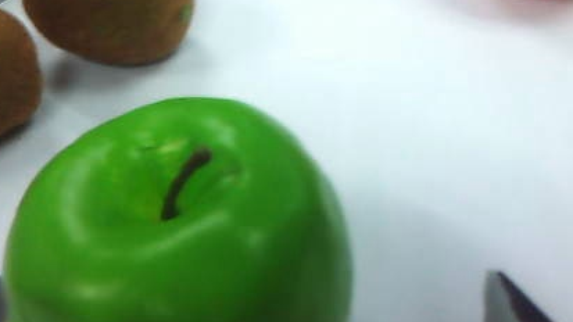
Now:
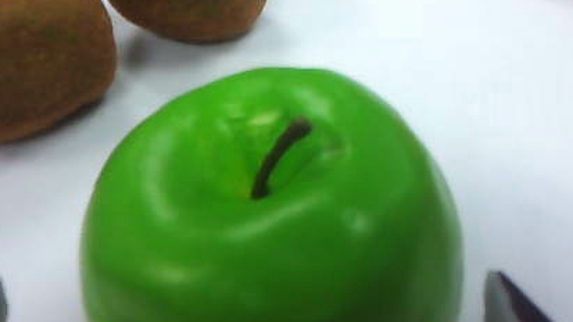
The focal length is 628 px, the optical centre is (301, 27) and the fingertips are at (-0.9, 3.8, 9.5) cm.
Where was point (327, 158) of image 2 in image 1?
[228, 181]
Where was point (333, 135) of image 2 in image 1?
[233, 161]
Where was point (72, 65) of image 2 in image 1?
out of view
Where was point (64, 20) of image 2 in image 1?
out of view
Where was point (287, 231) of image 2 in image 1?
[189, 248]
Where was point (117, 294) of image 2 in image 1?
[36, 311]
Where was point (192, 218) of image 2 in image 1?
[104, 240]
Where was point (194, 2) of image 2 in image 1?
[118, 28]
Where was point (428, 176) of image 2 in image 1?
[317, 195]
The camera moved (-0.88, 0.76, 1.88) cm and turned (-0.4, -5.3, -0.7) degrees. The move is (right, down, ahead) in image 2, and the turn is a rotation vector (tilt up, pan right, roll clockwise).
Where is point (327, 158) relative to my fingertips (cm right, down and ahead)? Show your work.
In image 1: (228, 181)
Lens distortion: small
Without the rotation = (228, 181) rotated by (0.4, 5.3, 0.7) degrees = (285, 175)
Shift in x = 285 − 327 = -42 px
Pixels from centre = 285 − 301 = -16 px
Depth = (focal length × move right − pixels from centre × move ahead) ÷ shift = (628 × (-0.88) − (-16) × 1.88) ÷ (-42) = (-552.64 − (-30.08)) ÷ (-42) = -522.56 ÷ (-42) = 12.4 cm
Right of the camera = (x − centre x) × depth ÷ focal length = (327 − 301) × 12.4 ÷ 628 = 0.5 cm
Down from the camera = (y − centre y) × depth ÷ focal length = (158 − 27) × 12.4 ÷ 628 = 2.6 cm
Offset = (right, down, depth) − fingertips = (0.5, 2.6, 12.4) − (-0.9, 3.8, 9.5) = (1.4, -1.2, 2.9) cm
If I closed now, would that point be between the fingertips? no
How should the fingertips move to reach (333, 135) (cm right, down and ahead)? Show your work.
In image 1: (233, 161)
Lens distortion: small
Without the rotation = (233, 161) rotated by (0.4, 5.3, 0.7) degrees = (290, 155)
Shift in x = 290 − 333 = -43 px
Pixels from centre = 290 − 301 = -11 px
Depth = (focal length × move right − pixels from centre × move ahead) ÷ shift = (628 × (-0.88) − (-11) × 1.88) ÷ (-43) = (-552.64 − (-20.68)) ÷ (-43) = -531.96 ÷ (-43) = 12.4 cm
Right of the camera = (x − centre x) × depth ÷ focal length = (333 − 301) × 12.4 ÷ 628 = 0.6 cm
Down from the camera = (y − centre y) × depth ÷ focal length = (135 − 27) × 12.4 ÷ 628 = 2.1 cm
Offset = (right, down, depth) − fingertips = (0.6, 2.1, 12.4) − (-0.9, 3.8, 9.5) = (1.5, -1.7, 2.9) cm
If I closed now, would that point be between the fingertips? no
